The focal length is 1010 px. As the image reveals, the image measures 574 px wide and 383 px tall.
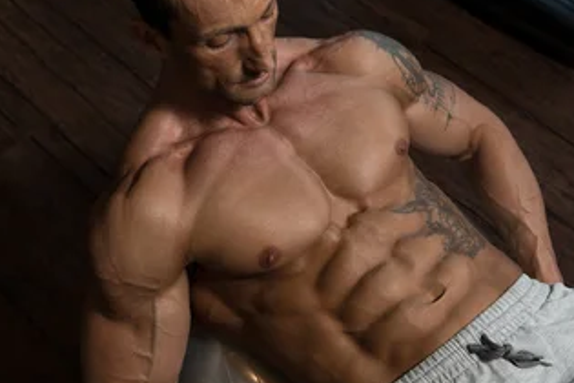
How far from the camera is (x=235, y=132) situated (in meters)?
1.00

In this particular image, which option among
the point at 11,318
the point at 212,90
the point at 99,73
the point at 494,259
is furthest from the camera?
the point at 99,73

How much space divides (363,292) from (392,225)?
0.26ft

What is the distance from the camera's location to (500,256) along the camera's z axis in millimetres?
1129

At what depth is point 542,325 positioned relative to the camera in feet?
3.49

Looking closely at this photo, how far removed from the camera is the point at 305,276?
1033 millimetres

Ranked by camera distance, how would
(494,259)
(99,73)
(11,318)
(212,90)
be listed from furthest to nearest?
(99,73), (11,318), (494,259), (212,90)

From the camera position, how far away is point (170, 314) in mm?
990

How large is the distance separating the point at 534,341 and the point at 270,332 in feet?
0.90

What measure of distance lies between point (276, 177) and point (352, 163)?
9 centimetres

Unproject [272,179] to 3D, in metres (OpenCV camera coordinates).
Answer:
(-0.01, -0.01, 1.00)

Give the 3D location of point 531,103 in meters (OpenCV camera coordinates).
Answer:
(0.42, -0.15, 1.76)

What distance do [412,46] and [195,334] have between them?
90cm

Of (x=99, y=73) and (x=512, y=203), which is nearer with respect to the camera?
(x=512, y=203)

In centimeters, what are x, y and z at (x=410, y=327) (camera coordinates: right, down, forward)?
(13, 14, 104)

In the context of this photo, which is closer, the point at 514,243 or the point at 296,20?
the point at 514,243

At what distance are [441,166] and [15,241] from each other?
2.31ft

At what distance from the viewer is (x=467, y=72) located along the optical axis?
1816 mm

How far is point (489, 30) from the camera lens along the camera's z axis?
1.88 m

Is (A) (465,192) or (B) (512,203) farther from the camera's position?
(A) (465,192)

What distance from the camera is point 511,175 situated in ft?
3.84

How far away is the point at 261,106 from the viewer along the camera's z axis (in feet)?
3.32

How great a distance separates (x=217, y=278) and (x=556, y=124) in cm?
90
